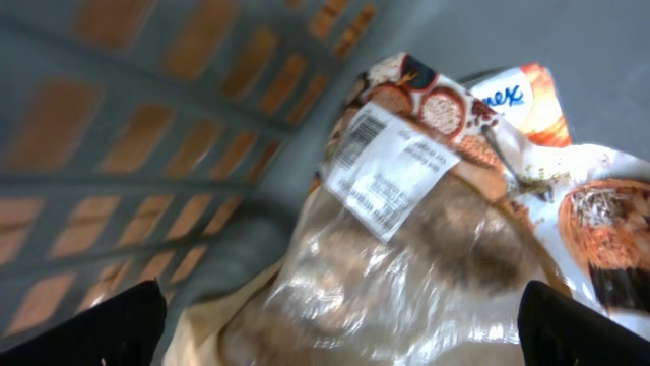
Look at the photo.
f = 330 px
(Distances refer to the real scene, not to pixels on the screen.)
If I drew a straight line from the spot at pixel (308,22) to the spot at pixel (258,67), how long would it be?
Going straight from the spot at pixel (308,22) to the spot at pixel (258,67) covers 2.5 centimetres.
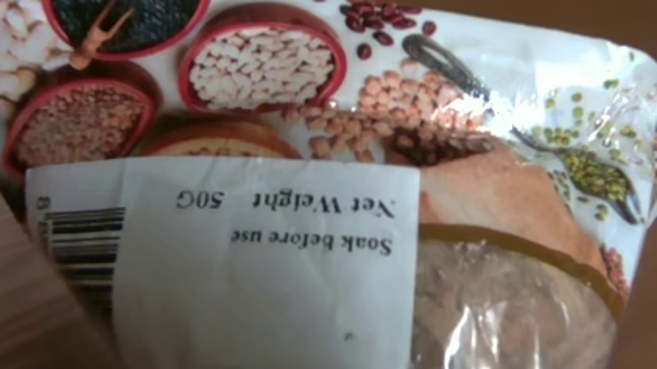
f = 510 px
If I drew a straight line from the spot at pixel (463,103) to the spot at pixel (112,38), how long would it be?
Going straight from the spot at pixel (463,103) to the spot at pixel (112,38) covers 6.3 centimetres.
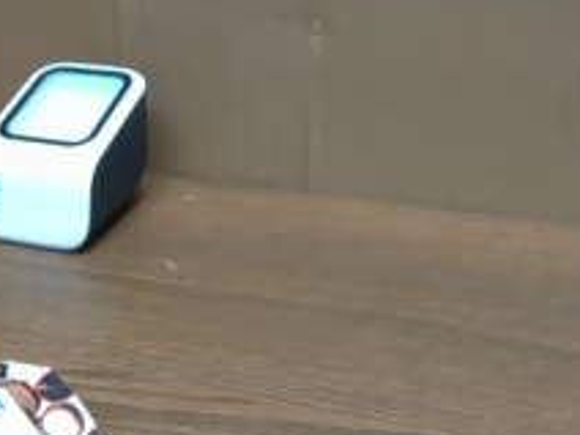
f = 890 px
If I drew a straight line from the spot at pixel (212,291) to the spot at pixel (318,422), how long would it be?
Going straight from the spot at pixel (212,291) to the spot at pixel (318,422) covers 13.2 centimetres.
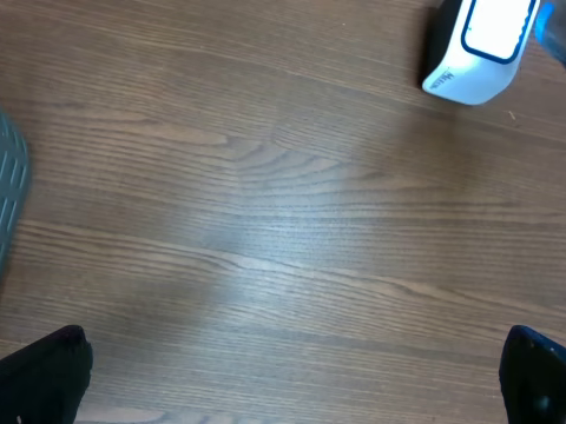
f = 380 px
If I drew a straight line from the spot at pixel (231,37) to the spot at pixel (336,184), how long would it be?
Going straight from the spot at pixel (231,37) to the spot at pixel (336,184) covers 20.1 centimetres.
